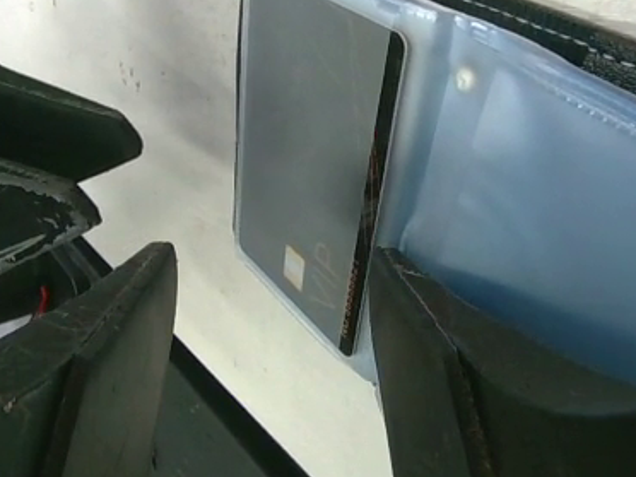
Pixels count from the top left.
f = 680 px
more distant: the point at <341, 365> or the point at <419, 16>: the point at <341, 365>
the point at <587, 356> distance from lens: 11 cm
depth margin the point at <366, 462> over the point at <633, 19>: 10 cm
the point at <341, 365> ↔ the point at <185, 14> distance: 12 cm
distance from camera to the point at <378, 306>: 14 cm
